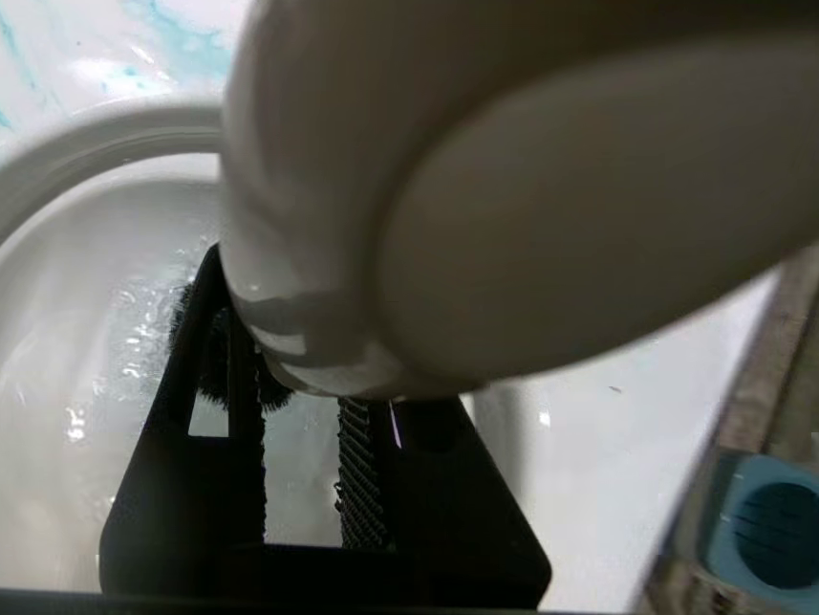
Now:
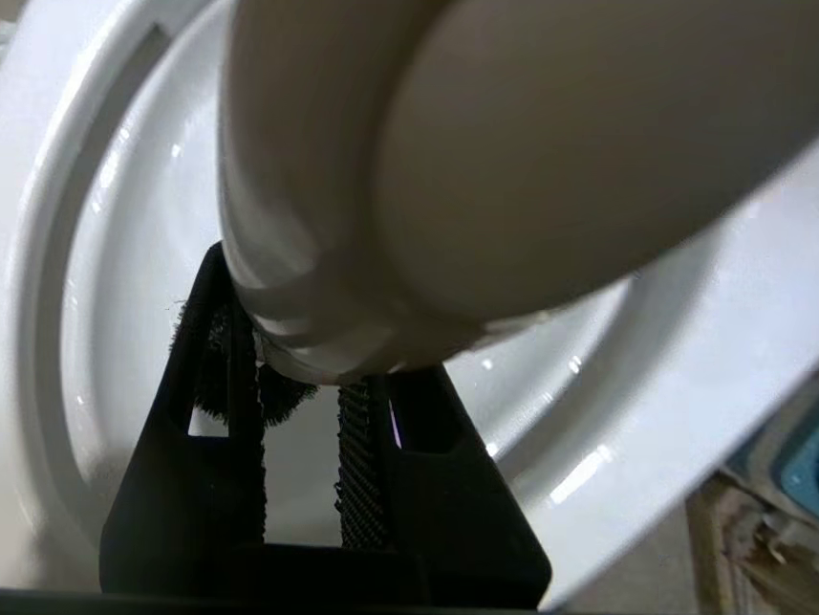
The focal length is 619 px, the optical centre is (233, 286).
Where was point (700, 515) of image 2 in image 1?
[657, 594]
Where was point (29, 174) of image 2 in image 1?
out of view
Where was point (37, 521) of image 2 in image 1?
out of view
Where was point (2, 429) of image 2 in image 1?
out of view
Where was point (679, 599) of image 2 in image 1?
out of view
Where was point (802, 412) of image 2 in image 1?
[706, 485]
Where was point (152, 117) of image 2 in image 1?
out of view
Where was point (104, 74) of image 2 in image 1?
out of view
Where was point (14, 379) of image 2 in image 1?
out of view
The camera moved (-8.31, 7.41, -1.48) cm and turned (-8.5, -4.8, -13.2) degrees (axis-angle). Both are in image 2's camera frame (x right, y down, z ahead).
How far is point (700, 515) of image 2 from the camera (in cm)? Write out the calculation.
Same point in image 1: (657, 594)
Lens distortion: too large to triangulate
Depth: about 62.9 cm
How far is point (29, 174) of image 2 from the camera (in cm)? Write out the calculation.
Same point in image 1: out of view, so can't triangulate
Depth: about 28.0 cm
